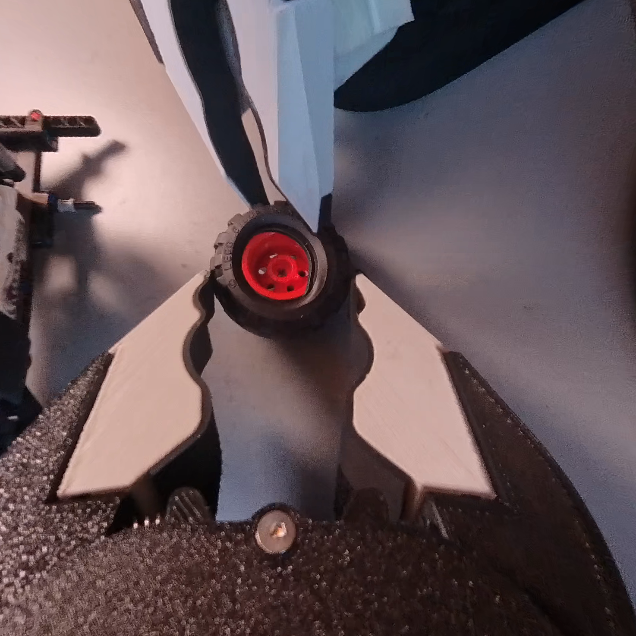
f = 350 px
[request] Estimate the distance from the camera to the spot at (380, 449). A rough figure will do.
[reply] 3 in.
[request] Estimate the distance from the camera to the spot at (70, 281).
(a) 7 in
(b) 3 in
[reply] a
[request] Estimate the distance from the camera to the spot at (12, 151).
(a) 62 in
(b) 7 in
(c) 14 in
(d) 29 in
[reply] b
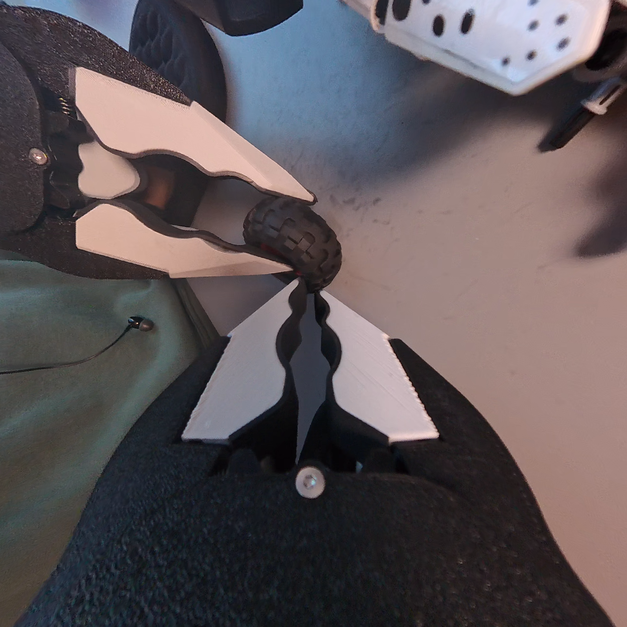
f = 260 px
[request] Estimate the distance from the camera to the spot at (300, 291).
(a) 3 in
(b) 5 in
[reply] b
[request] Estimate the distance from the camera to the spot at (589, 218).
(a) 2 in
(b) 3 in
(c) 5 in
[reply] b
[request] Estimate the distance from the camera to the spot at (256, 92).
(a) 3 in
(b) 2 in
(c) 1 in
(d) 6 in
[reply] d
